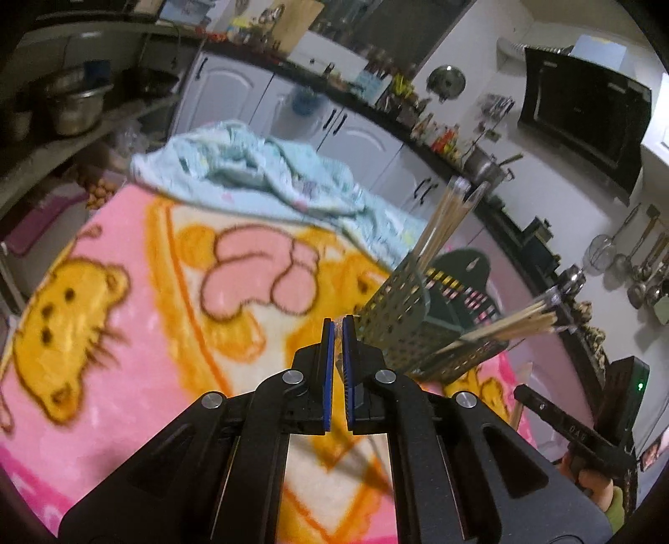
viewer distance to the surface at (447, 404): 6.8 cm
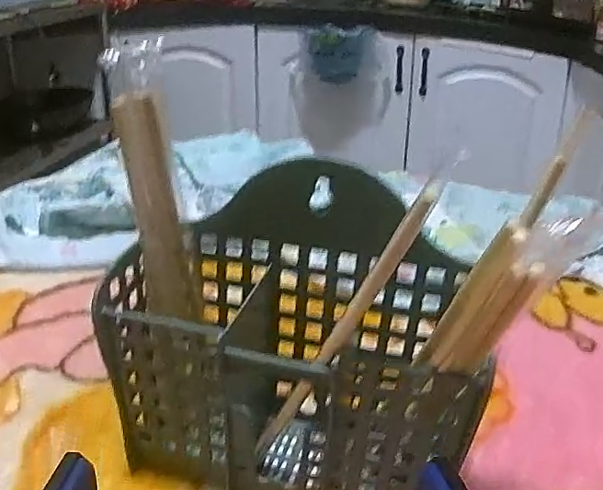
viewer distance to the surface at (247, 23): 141.9 cm
